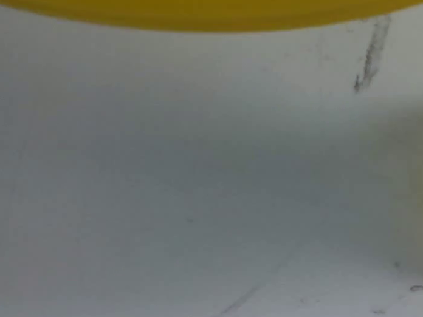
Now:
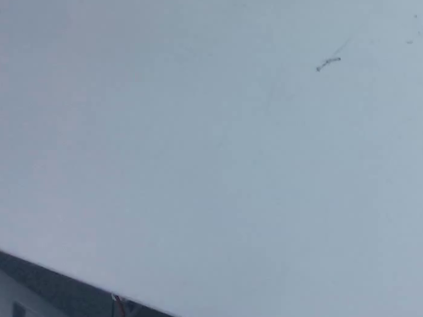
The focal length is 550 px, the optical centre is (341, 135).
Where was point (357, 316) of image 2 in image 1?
out of view
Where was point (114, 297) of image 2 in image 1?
out of view
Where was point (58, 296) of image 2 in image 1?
out of view
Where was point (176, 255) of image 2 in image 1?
out of view
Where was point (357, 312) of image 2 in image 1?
out of view
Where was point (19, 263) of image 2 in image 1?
out of view
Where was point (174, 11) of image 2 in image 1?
out of view
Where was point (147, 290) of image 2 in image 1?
out of view
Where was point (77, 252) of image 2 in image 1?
out of view
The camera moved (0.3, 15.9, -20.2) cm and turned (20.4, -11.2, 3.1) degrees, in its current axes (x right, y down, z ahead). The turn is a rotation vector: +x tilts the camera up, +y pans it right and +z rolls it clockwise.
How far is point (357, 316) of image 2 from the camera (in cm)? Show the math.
In image 1: out of view, so can't triangulate
Depth by eye ~ 32.4 cm
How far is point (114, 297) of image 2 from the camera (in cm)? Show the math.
In image 1: out of view, so can't triangulate
Depth by eye ~ 39.3 cm
